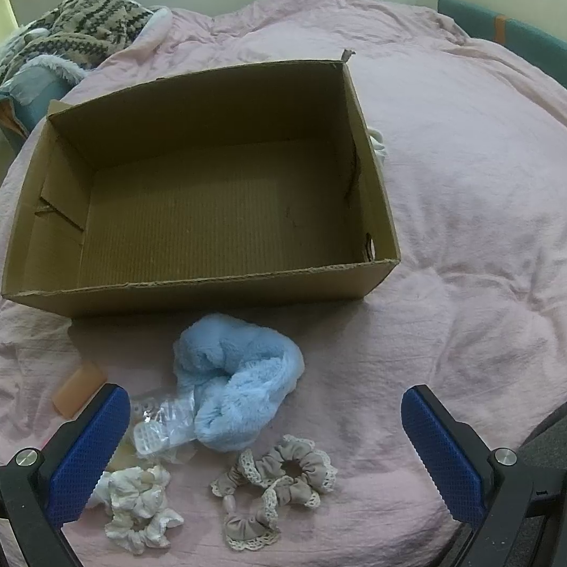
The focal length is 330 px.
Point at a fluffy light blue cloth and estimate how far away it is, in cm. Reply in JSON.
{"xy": [238, 369], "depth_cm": 19.1}
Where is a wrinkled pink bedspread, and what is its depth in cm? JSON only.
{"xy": [546, 254], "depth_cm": 24.9}
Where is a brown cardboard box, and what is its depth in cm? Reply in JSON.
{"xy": [223, 186], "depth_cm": 30.8}
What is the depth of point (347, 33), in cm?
84.7
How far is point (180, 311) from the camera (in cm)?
26.1
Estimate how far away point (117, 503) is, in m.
0.15
